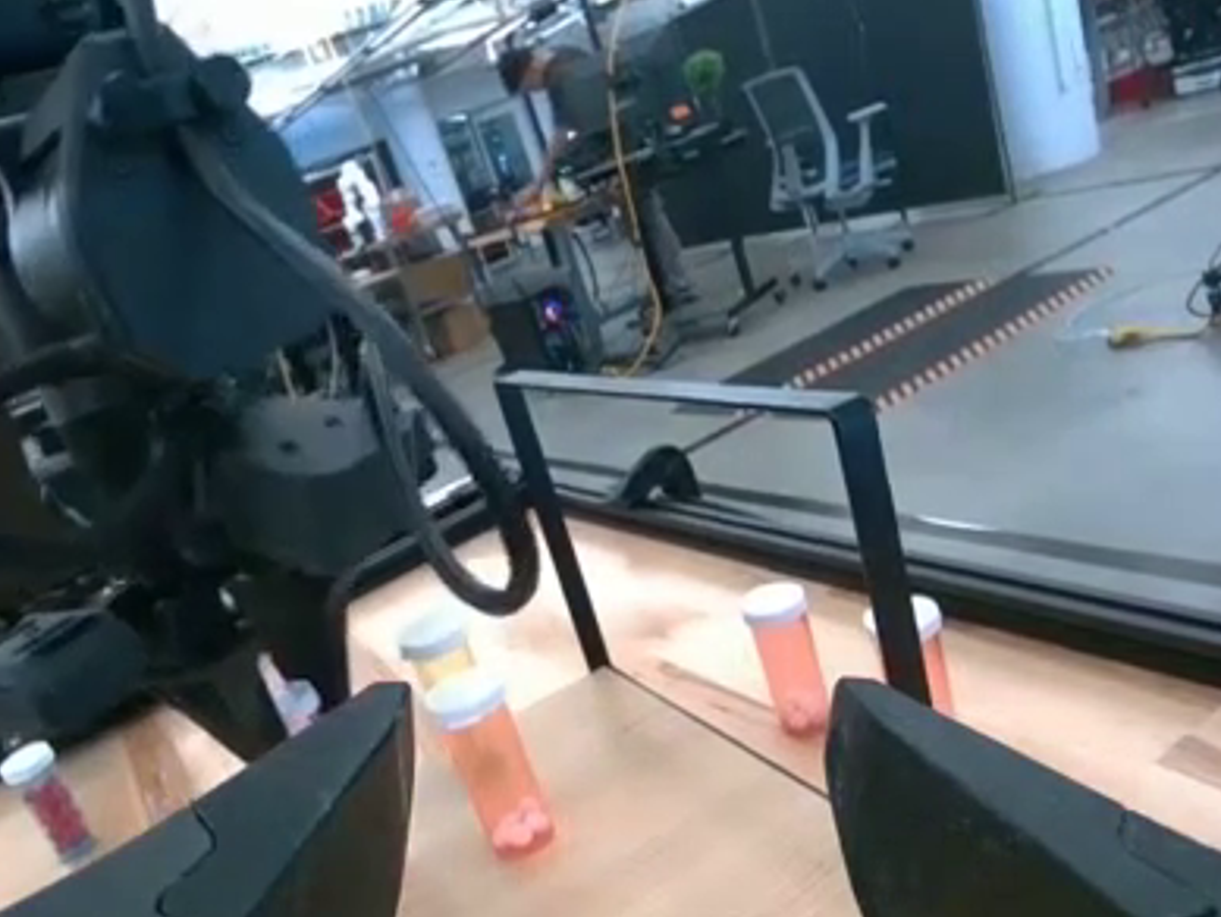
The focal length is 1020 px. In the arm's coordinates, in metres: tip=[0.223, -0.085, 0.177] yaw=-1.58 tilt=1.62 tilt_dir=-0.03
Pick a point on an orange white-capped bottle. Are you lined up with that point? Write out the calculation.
Orange white-capped bottle: at (773, 604)
Spot straight below the gripper: below the picture
Offset right in the picture ≈ 0.052 m
Offset up in the picture ≈ 0.269 m
Picture right, in the arm's axes = (cos(yaw), sin(yaw)) = (cos(-1.58), sin(-1.58)) = (-0.009, -1.000)
Picture up, in the arm's axes = (-sin(yaw), cos(yaw)) = (1.000, -0.009)
Move = offset right * picture right + offset up * picture up = 0.052 * (-0.009, -1.000) + 0.269 * (1.000, -0.009) = (0.269, -0.054) m
New position = tip + move = (0.223, -0.085) + (0.269, -0.054) = (0.492, -0.139) m
Distance to move = sqrt(0.269^2 + (-0.054)^2) = 0.274 m
Lined up (within 0.02 m)? 0.274 >= 0.02, so no
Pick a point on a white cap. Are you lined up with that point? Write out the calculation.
White cap: at (466, 698)
Spot straight below the gripper: below the picture
Offset right in the picture ≈ -0.066 m
Offset up in the picture ≈ 0.230 m
Picture right, in the arm's axes = (cos(yaw), sin(yaw)) = (cos(-1.58), sin(-1.58)) = (-0.009, -1.000)
Picture up, in the arm's axes = (-sin(yaw), cos(yaw)) = (1.000, -0.009)
Move = offset right * picture right + offset up * picture up = -0.066 * (-0.009, -1.000) + 0.230 * (1.000, -0.009) = (0.231, 0.064) m
New position = tip + move = (0.223, -0.085) + (0.231, 0.064) = (0.454, -0.021) m
Distance to move = sqrt(0.231^2 + 0.064^2) = 0.240 m
Lined up (within 0.02 m)? 0.240 >= 0.02, so no
